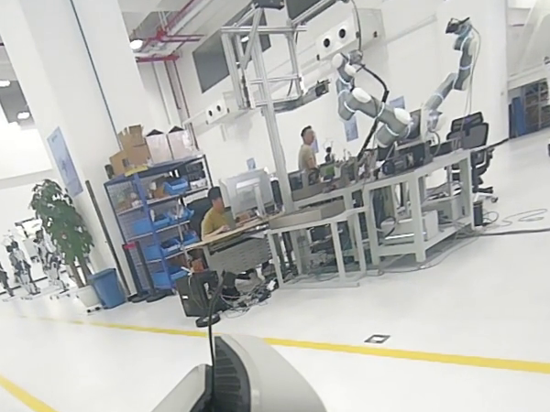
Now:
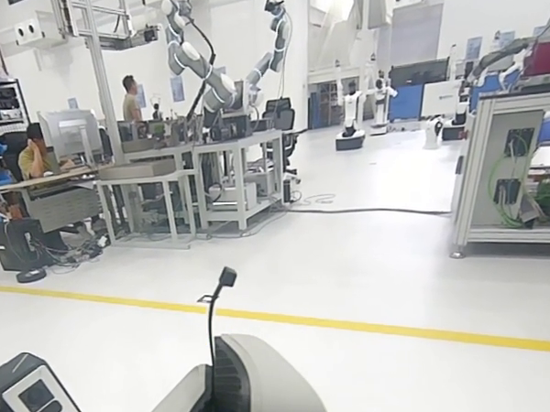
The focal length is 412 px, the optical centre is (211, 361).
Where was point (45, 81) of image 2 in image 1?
[228, 149]
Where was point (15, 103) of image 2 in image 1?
[202, 174]
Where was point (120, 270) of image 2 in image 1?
[287, 312]
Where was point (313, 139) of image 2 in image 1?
[516, 149]
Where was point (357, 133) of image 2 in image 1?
out of view
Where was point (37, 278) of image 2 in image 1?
[212, 322]
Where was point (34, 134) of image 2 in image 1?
[216, 197]
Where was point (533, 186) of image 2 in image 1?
out of view
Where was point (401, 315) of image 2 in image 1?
out of view
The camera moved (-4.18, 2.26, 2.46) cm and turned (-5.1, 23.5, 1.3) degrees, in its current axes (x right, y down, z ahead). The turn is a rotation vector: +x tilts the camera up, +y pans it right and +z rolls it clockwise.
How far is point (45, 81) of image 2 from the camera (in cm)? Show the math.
Same point in image 1: (228, 149)
Lens distortion: small
Corrected for the turn = (228, 149) rotated by (5.1, -23.5, -1.3) degrees = (41, 83)
Shift in x = 41 - 45 = -4 px, too small to triangulate
Depth ≈ 548.4 cm
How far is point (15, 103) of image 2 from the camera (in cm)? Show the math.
Same point in image 1: (202, 174)
Lens distortion: small
Corrected for the turn = (202, 174) rotated by (5.1, -23.5, -1.3) degrees = (10, 107)
Shift in x = 10 - 15 = -5 px, too small to triangulate
Depth ≈ 453.8 cm
